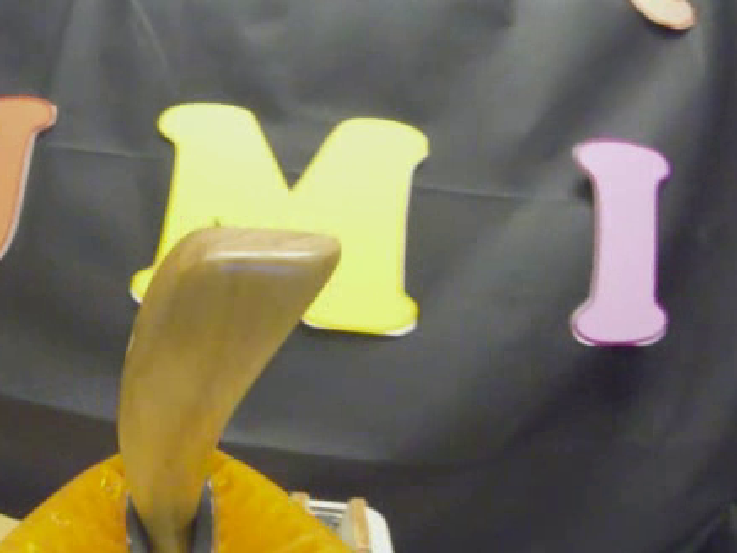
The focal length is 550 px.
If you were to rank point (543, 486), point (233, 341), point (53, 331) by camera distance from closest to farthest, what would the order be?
point (233, 341)
point (53, 331)
point (543, 486)

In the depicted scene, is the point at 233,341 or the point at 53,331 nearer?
the point at 233,341

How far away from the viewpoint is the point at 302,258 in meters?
0.09

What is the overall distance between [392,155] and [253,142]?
17.9cm

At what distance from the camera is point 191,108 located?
2.118 feet

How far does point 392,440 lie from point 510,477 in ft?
0.61

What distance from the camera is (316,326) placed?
648mm

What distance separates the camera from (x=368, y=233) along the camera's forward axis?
670 mm

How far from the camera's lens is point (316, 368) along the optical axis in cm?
64.4

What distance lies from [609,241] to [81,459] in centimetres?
76.3

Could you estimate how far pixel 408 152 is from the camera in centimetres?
68.7

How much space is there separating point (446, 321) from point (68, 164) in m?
0.54

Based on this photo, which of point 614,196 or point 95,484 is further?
point 614,196

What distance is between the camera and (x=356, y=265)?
66.4cm

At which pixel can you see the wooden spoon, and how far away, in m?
(201, 365), 0.088 m

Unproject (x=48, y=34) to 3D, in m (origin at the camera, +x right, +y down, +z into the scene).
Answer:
(-0.437, -0.408, 0.613)

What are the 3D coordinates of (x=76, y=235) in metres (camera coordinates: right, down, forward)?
(-0.363, -0.058, 0.608)

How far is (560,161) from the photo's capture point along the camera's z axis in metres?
0.71
